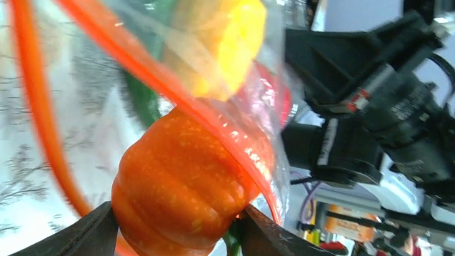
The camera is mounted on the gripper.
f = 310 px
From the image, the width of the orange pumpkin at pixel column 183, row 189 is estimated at 5.3 cm.
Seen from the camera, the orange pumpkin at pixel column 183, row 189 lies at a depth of 12.0 cm.
